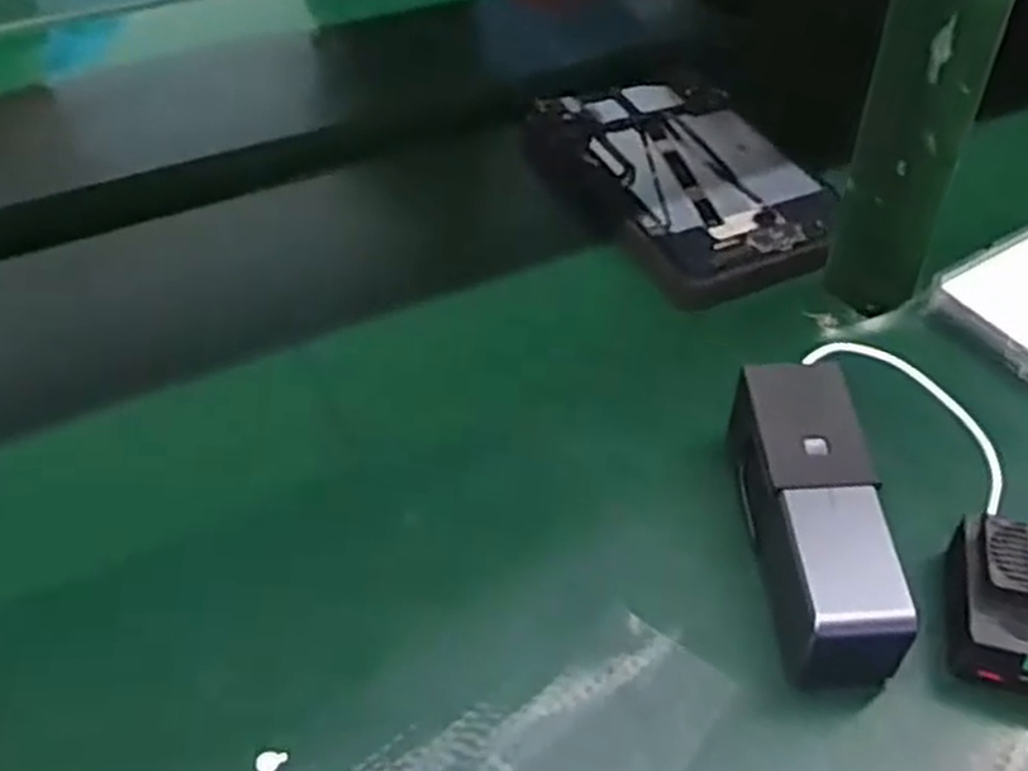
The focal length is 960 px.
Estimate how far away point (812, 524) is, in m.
0.446
